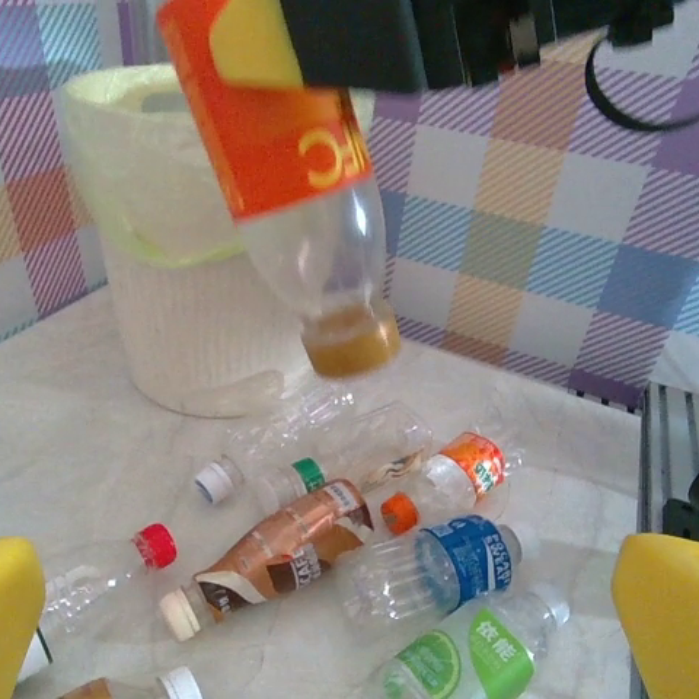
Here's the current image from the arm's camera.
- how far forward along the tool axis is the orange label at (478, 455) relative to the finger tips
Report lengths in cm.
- 33.9 centimeters more.
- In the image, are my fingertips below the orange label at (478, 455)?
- Yes.
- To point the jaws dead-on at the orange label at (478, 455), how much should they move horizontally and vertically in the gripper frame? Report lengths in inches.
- It's 5.4 inches to the right and 8.9 inches down in the gripper's frame.
